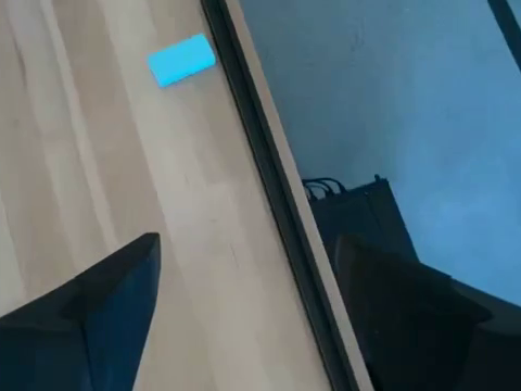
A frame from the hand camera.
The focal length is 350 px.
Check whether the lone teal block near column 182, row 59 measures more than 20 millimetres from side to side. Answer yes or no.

yes

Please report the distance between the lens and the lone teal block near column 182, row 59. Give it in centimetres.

about 34.2 centimetres

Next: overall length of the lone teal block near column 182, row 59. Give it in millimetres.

about 63 millimetres

